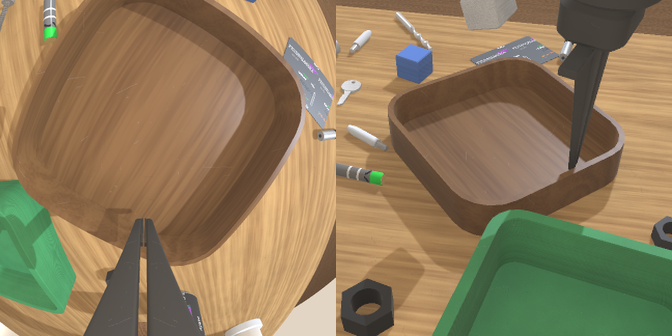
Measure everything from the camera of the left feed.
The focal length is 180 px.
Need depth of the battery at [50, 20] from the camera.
3.1 inches
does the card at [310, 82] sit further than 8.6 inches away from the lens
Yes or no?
no
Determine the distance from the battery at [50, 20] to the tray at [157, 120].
4.7 inches
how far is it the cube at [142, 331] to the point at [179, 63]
13.4 inches
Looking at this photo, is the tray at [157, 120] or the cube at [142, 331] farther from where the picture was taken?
the cube
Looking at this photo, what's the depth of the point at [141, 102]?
4.5 inches
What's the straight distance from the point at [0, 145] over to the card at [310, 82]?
11.9 inches
